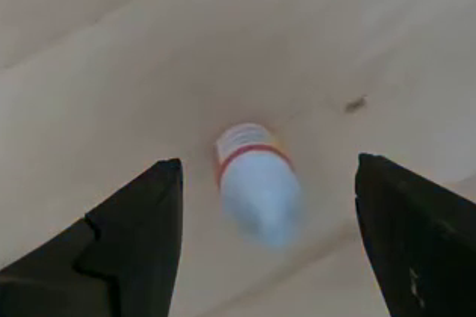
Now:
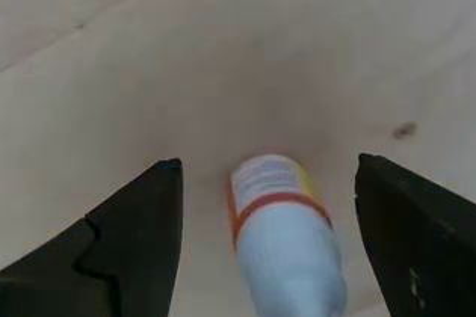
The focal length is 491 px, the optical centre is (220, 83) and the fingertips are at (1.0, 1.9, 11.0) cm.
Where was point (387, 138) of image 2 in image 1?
[342, 110]
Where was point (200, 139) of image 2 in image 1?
[190, 113]
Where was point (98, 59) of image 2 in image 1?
[108, 49]
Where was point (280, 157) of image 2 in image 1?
[255, 126]
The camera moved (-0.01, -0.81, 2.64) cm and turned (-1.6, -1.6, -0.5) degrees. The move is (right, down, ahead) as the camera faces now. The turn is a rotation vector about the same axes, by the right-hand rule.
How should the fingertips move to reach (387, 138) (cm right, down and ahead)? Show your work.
Same point in image 1: (342, 110)
Lens distortion: small
Corrected for the turn = (342, 110) rotated by (1.6, 1.6, 0.5) degrees = (356, 98)
Shift in y = 98 - 138 = -40 px
Pixels from centre = 98 - 83 = 15 px
Depth = (focal length * move down - pixels from centre * move ahead) / shift = (491 * (-0.81) - 15 * 2.64) / (-40) = (-397.71 - 39.6) / (-40) = -437.31 / (-40) = 10.9 cm
Right of the camera = (x - centre x) * depth / focal length = (387 - 220) * 10.9 / 491 = 3.7 cm
Down from the camera = (y - centre y) * depth / focal length = (138 - 83) * 10.9 / 491 = 1.2 cm
From the fingertips = (right, down, depth) - fingertips = (3.7, 1.2, 10.9) - (1.0, 1.9, 11.0) = (2.7, -0.7, -0.1) cm
Is that point where the fingertips would close? maybe
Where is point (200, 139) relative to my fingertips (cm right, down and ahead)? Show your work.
Same point in image 1: (190, 113)
Lens distortion: small
Corrected for the turn = (190, 113) rotated by (1.6, 1.6, 0.5) degrees = (204, 99)
Shift in y = 99 - 139 = -40 px
Pixels from centre = 99 - 83 = 16 px
Depth = (focal length * move down - pixels from centre * move ahead) / shift = (491 * (-0.81) - 16 * 2.64) / (-40) = (-397.71 - 42.24) / (-40) = -439.95 / (-40) = 11.0 cm
Right of the camera = (x - centre x) * depth / focal length = (200 - 220) * 11.0 / 491 = -0.4 cm
Down from the camera = (y - centre y) * depth / focal length = (139 - 83) * 11.0 / 491 = 1.3 cm
From the fingertips = (right, down, depth) - fingertips = (-0.4, 1.3, 11.0) - (1.0, 1.9, 11.0) = (-1.4, -0.6, 0.0) cm
Is that point where the fingertips would close? yes
